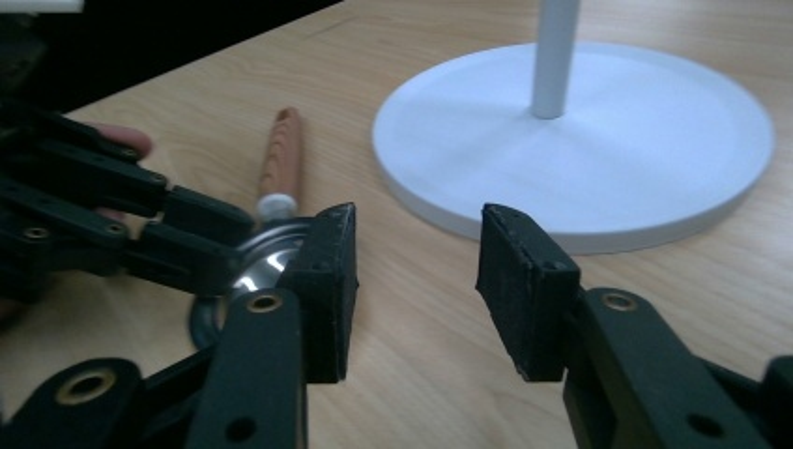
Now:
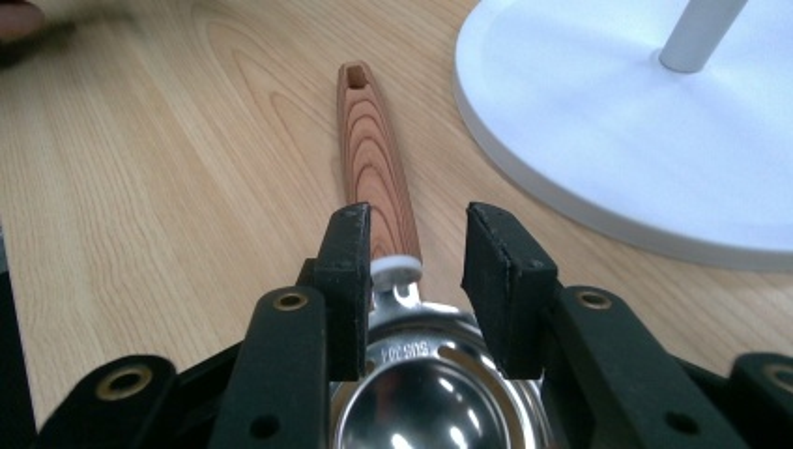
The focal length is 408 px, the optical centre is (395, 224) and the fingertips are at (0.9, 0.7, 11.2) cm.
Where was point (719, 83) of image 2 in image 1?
[579, 122]
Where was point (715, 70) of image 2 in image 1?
[573, 113]
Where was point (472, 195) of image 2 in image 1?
[398, 239]
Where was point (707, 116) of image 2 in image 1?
[573, 146]
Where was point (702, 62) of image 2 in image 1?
[561, 109]
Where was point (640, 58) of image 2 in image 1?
[516, 114]
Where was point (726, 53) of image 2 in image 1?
[580, 100]
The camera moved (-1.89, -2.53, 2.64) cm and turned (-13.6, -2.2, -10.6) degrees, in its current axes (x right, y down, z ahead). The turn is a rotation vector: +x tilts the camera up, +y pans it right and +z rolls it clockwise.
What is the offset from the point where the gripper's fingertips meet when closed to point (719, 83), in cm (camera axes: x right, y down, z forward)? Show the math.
Same point in image 1: (579, 122)
Lens distortion: small
With the camera's turn undone = (579, 122) rotated by (13.6, 2.2, 10.6) degrees = (642, 50)
Parallax in x = 642 − 719 = -77 px
Pixels from centre = 642 − 395 = 247 px
Depth = (focal length × move right − pixels from centre × move ahead) ÷ parallax = (408 × (-1.89) − 247 × 2.64) ÷ (-77) = (-771.12 − 652.08) ÷ (-77) = -1423.2 ÷ (-77) = 18.5 cm
Right of the camera ≈ 14.9 cm
Down from the camera ≈ -6.4 cm
Offset = (right, down, depth) − fingertips = (14.9, -6.4, 18.5) − (0.9, 0.7, 11.2) = (14.0, -7.1, 7.3) cm
Is that point where the fingertips would close? no
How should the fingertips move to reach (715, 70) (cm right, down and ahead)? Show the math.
Same point in image 1: (573, 113)
Lens distortion: small
With the camera's turn undone = (573, 113) rotated by (13.6, 2.2, 10.6) degrees = (638, 39)
Parallax in x = 638 − 715 = -77 px
Pixels from centre = 638 − 395 = 243 px
Depth = (focal length × move right − pixels from centre × move ahead) ÷ parallax = (408 × (-1.89) − 243 × 2.64) ÷ (-77) = (-771.12 − 641.52) ÷ (-77) = -1412.64 ÷ (-77) = 18.3 cm
Right of the camera ≈ 14.5 cm
Down from the camera ≈ -7.0 cm
Offset = (right, down, depth) − fingertips = (14.5, -7.0, 18.3) − (0.9, 0.7, 11.2) = (13.6, -7.7, 7.1) cm
Is that point where the fingertips would close? no
